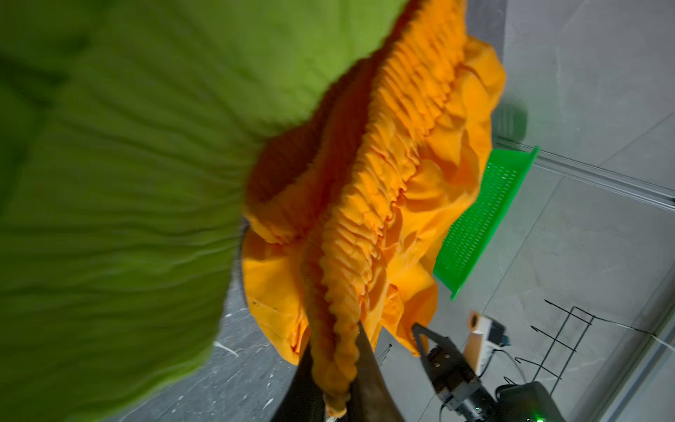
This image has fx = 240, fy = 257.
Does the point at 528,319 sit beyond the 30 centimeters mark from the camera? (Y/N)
Y.

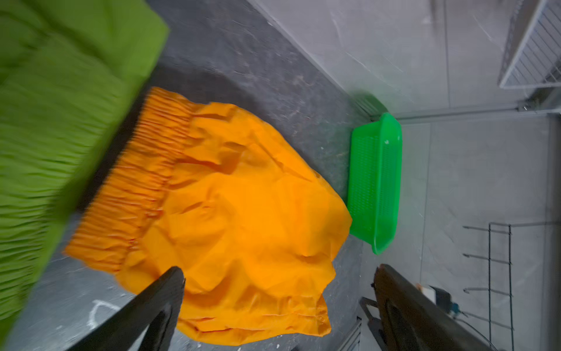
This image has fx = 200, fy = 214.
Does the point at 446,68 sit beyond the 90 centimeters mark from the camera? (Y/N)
N.

